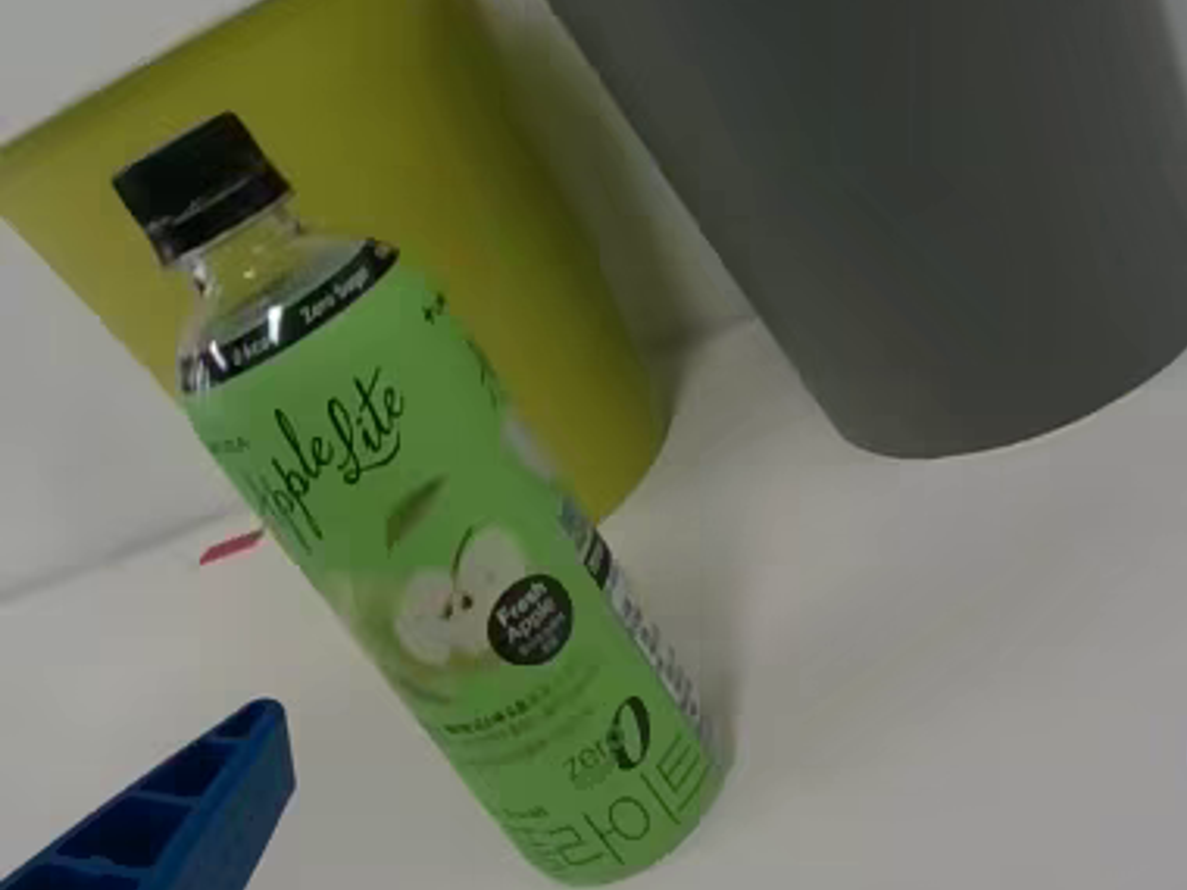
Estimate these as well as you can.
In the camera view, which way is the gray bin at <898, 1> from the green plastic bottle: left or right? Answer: Right
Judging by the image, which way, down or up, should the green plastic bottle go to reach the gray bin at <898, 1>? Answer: Up
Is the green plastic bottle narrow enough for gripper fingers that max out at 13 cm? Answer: Yes
